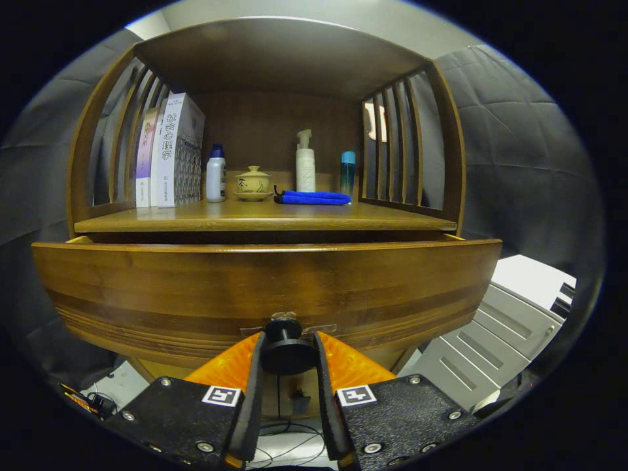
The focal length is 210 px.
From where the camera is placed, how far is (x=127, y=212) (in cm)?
24.0

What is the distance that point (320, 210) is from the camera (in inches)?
11.65

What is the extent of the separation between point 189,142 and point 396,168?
0.427m

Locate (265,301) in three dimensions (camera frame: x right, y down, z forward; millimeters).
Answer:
(-32, 51, 135)

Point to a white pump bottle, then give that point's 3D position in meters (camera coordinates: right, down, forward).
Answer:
[304, 163], at (-0.017, -0.182, 0.447)

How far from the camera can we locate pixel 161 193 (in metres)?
0.279

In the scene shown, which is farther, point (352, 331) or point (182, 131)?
point (182, 131)

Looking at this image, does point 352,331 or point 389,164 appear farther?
point 389,164

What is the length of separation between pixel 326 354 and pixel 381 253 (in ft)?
0.282

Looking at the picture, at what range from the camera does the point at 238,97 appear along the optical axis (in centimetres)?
42.7

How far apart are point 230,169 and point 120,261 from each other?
43.3cm

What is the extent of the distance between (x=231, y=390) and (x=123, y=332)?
149 millimetres

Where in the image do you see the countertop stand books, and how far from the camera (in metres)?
[169,154], 0.265 metres

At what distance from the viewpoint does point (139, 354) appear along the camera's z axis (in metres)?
0.116

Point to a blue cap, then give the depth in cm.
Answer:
(217, 151), 36.0 cm

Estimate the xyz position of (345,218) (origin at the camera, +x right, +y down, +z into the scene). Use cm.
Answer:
(3.5, -2.2, 23.5)

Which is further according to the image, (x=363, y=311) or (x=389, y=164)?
(x=389, y=164)

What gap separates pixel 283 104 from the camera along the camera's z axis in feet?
1.531

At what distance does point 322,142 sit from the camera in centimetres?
52.3

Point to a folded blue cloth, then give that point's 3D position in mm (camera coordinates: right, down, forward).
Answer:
(314, 198), at (3, -78, 388)

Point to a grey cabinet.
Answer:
(492, 333)

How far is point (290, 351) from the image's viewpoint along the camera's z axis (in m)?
0.107

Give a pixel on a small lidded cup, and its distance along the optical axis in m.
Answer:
[252, 183], 0.394 m
